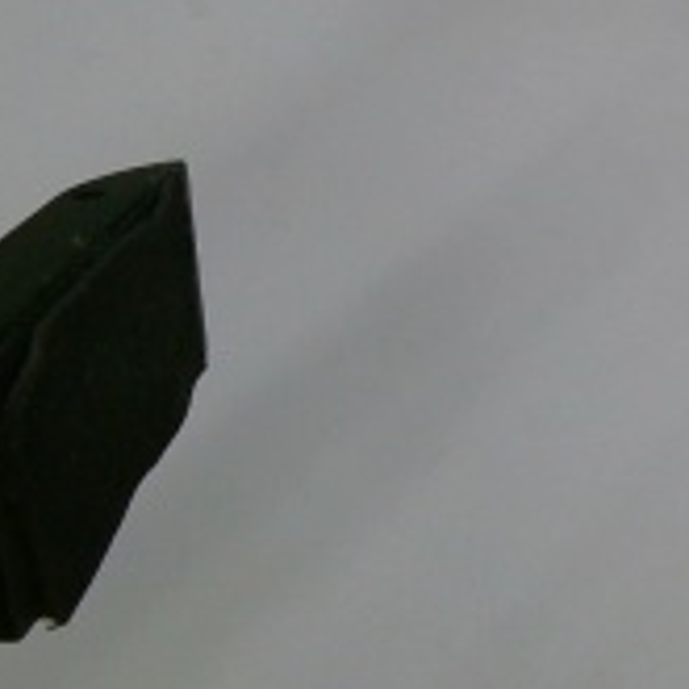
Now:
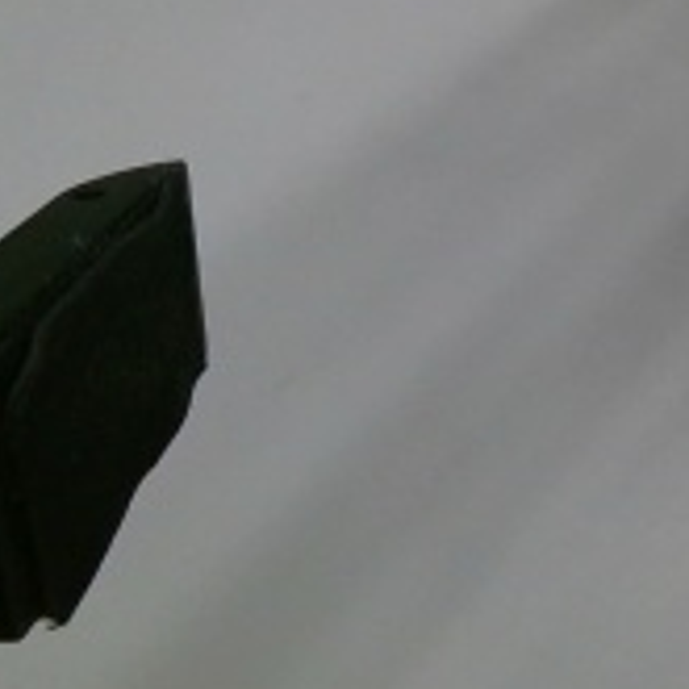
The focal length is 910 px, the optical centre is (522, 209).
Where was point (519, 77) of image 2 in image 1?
[653, 154]
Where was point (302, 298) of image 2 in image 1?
[449, 373]
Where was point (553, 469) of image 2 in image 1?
[676, 558]
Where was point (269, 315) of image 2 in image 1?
[418, 389]
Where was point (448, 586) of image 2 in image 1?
[580, 666]
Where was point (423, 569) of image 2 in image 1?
[558, 649]
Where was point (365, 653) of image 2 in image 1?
out of view
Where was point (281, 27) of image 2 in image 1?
[428, 87]
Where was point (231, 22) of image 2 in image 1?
[381, 80]
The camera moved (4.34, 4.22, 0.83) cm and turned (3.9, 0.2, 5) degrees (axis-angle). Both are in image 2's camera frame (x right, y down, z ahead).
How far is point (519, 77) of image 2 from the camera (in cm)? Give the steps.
Match in image 1: (653, 154)
Lens distortion: small
With the camera's turn undone = (653, 154) rotated by (-3.9, -0.2, -5) degrees = (647, 205)
Disparity in x = 647 - 519 = 128 px
Pixels from centre = 647 - 522 = 125 px
Depth = (focal length · move right - pixels from centre · move ahead) / disparity = (910 · 4.34 - 125 · 0.83) / 128 = (3949.4 - 103.75) / 128 = 3845.65 / 128 = 30.0 cm
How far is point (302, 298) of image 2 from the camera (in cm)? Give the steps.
Match in image 1: (449, 373)
Lens distortion: small
With the camera's turn undone = (449, 373) rotated by (-3.9, -0.2, -5) degrees = (462, 444)
Disparity in x = 462 - 302 = 160 px
Pixels from centre = 462 - 522 = -60 px
Depth = (focal length · move right - pixels from centre · move ahead) / disparity = (910 · 4.34 - (-60) · 0.83) / 160 = (3949.4 - (-49.8)) / 160 = 3999.2 / 160 = 25.0 cm
